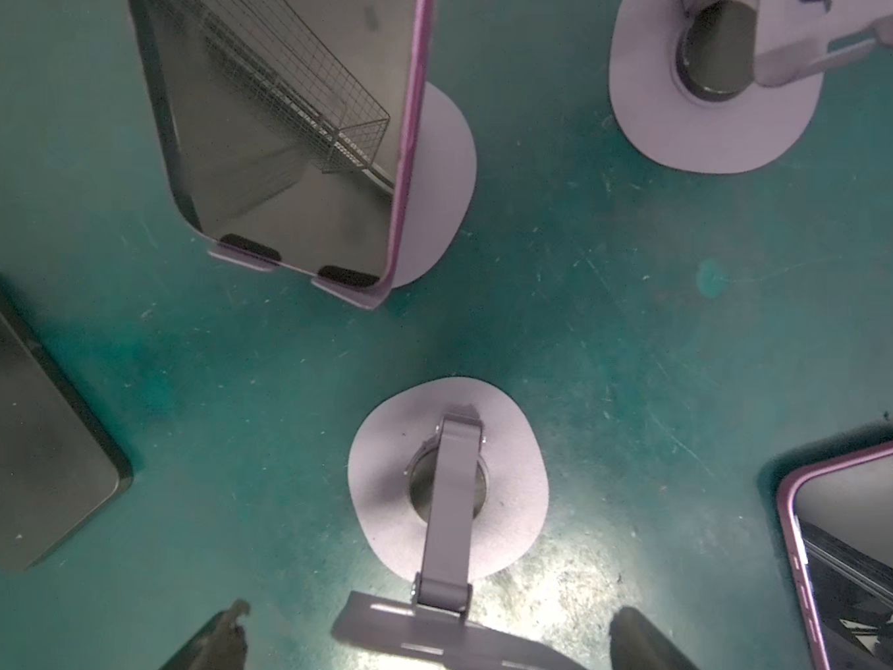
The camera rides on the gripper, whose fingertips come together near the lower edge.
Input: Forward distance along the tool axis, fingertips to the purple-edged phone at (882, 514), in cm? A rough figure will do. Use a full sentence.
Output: The approach depth from the fingertips to the purple-edged phone at (882, 514) is about 7 cm.
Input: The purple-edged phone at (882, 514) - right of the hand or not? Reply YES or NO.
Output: YES
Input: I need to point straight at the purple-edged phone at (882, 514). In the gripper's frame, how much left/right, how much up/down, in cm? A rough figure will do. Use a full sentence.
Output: The sideways and vertical offset from the gripper's axis to the purple-edged phone at (882, 514) is 18 cm to the right and 4 cm down.
